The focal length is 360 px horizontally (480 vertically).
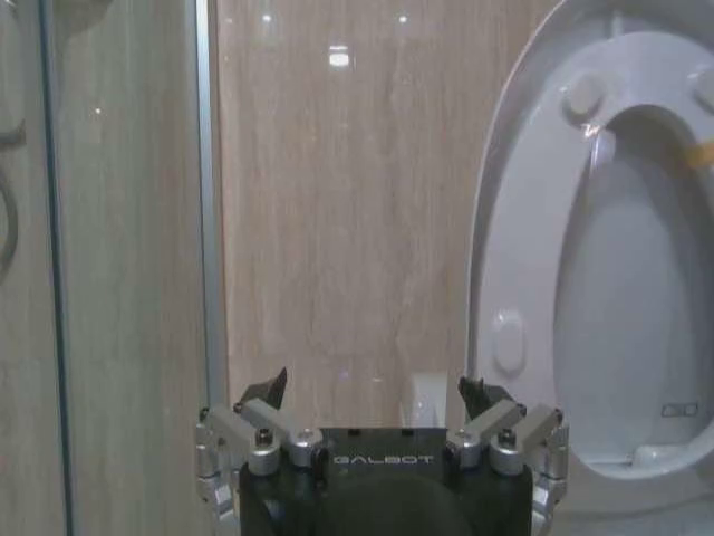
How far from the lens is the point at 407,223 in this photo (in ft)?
2.51

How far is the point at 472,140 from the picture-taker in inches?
30.00

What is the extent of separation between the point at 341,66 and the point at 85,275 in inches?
24.42

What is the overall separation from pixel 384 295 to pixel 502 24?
496 mm

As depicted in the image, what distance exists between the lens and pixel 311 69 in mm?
761

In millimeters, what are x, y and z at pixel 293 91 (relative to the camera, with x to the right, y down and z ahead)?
(-132, -293, 762)

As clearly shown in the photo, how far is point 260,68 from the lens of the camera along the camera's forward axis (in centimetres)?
76.4

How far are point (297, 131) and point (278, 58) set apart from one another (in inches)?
4.81

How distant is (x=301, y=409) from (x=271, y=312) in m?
0.16

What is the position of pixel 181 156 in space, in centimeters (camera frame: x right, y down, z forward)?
(-35.3, -18.2, 73.3)

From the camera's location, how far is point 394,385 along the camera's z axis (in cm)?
75.8

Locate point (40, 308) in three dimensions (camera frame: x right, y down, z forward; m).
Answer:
(-0.644, 0.047, 0.747)

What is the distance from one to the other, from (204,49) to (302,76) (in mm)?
198

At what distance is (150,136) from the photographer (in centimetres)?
74.4

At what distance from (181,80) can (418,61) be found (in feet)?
1.60

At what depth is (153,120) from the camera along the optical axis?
74.2 centimetres

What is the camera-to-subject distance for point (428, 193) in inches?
30.07

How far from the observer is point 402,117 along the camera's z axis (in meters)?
0.76
